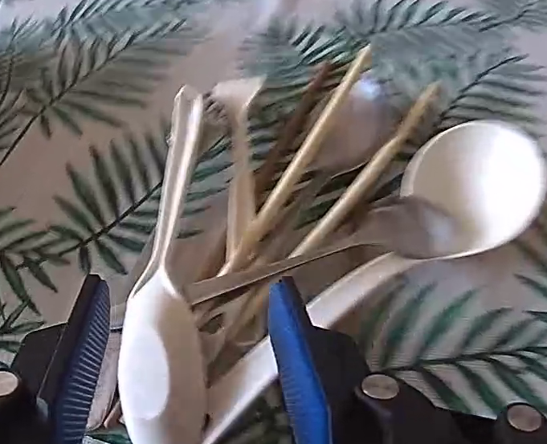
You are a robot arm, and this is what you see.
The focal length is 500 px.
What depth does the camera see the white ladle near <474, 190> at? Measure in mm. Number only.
191
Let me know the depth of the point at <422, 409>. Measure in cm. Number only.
7.7
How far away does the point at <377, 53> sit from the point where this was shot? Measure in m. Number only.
0.265
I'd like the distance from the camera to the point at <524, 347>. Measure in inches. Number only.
6.4
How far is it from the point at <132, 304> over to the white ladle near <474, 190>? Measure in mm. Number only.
138
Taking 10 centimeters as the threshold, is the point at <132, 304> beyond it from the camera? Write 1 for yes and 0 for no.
1
